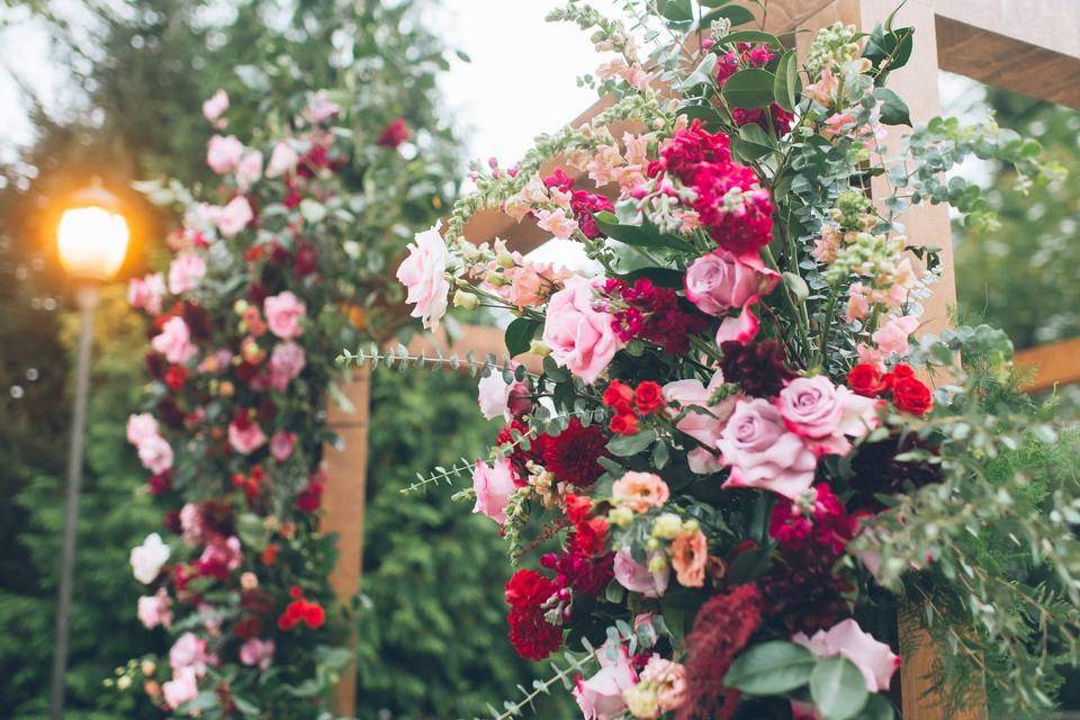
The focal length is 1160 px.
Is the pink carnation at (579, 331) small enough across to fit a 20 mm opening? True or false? False
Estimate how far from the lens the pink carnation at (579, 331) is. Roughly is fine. 912 mm
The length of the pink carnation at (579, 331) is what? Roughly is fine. 82 mm
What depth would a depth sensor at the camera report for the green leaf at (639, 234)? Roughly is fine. 902 mm
